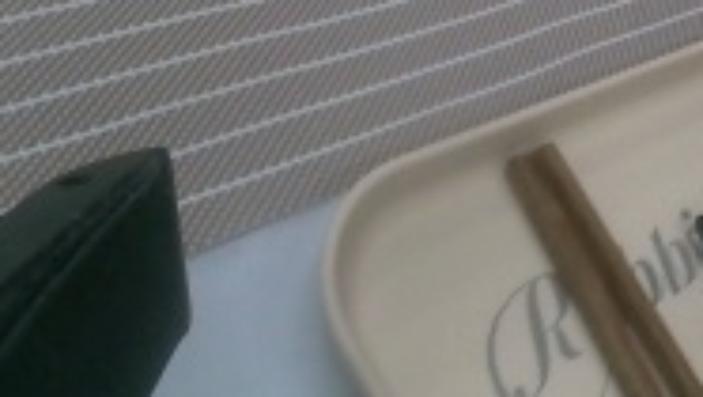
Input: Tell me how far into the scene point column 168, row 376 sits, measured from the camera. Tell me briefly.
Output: Looks like 171 millimeters.
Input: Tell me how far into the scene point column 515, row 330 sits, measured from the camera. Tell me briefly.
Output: Looks like 185 millimeters.
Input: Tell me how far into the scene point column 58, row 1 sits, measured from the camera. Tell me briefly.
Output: Looks like 215 millimeters.
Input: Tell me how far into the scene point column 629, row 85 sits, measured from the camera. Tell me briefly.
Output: Looks like 226 millimeters.
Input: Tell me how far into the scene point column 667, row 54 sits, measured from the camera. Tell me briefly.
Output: Looks like 251 millimeters.
